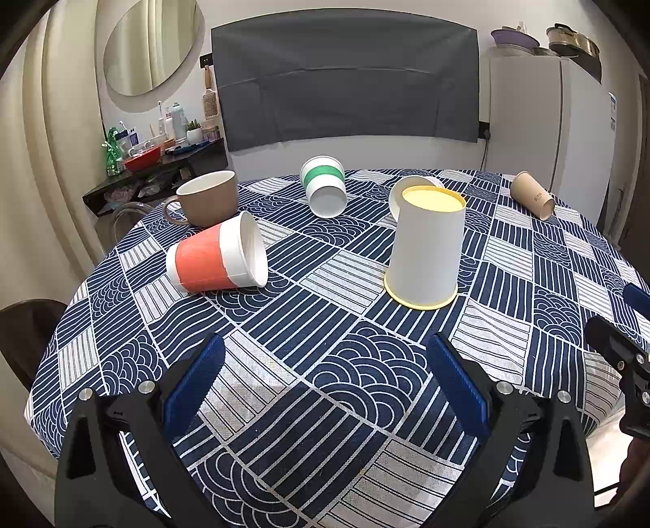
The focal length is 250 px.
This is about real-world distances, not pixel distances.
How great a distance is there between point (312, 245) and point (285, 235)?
0.147 ft

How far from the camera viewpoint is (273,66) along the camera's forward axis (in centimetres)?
75.6

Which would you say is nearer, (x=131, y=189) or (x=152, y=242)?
(x=152, y=242)

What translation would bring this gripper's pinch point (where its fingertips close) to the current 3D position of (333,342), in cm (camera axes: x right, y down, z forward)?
(0.8, 2.6, 5.9)

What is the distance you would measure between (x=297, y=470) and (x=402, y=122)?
3.725ft

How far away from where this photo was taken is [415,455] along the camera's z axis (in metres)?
0.111

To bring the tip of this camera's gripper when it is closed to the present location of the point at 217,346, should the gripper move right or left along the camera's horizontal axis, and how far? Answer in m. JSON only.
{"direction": "left", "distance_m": 0.048}

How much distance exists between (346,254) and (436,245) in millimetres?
123

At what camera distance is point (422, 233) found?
0.175m

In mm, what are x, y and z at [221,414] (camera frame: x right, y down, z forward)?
(-71, 104, 141)

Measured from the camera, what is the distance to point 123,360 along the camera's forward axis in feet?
0.554

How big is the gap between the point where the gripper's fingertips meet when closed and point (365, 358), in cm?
6.4

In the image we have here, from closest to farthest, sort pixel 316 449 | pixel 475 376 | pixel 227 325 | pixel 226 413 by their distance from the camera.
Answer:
pixel 475 376 → pixel 316 449 → pixel 226 413 → pixel 227 325

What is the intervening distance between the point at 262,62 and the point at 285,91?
6.69 inches

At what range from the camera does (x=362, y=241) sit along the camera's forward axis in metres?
0.301

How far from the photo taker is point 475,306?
0.201 m

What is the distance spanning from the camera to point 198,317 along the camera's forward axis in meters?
0.215

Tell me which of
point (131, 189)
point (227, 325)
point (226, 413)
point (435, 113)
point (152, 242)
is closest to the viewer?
point (226, 413)

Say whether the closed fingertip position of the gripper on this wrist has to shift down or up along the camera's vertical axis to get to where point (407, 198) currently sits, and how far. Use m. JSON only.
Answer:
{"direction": "up", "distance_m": 0.085}

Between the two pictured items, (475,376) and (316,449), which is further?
(316,449)

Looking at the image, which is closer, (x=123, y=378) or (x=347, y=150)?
(x=123, y=378)

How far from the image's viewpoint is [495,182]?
1.591 feet

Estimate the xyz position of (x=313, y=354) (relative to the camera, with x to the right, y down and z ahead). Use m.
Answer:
(-0.007, 0.068, 0.181)

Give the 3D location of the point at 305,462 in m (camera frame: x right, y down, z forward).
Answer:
(-0.011, 0.117, 0.115)

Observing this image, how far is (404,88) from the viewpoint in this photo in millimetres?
814

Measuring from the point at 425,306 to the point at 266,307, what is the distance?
0.144 m

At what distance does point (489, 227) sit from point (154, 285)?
0.469m
